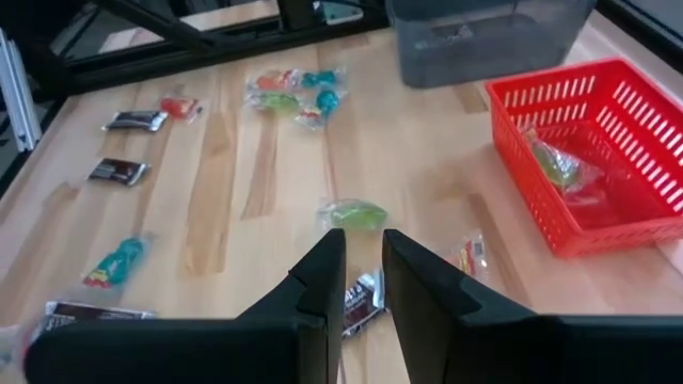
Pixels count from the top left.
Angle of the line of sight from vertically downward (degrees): 39°
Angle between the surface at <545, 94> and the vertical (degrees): 12°
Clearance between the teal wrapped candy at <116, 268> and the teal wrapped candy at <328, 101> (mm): 209 mm
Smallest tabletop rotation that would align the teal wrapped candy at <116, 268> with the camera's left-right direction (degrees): 68°
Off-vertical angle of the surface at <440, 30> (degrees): 4°
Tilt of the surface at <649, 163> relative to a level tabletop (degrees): 78°
